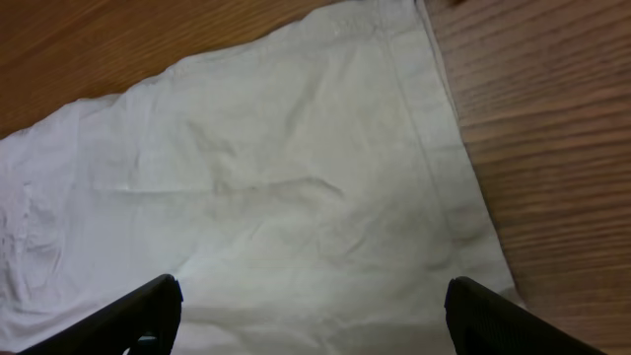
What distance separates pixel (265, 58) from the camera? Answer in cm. 27.4 cm
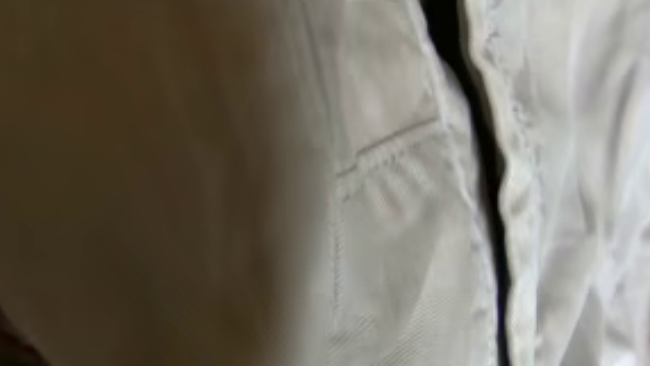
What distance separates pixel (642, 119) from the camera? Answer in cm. 27.9 cm
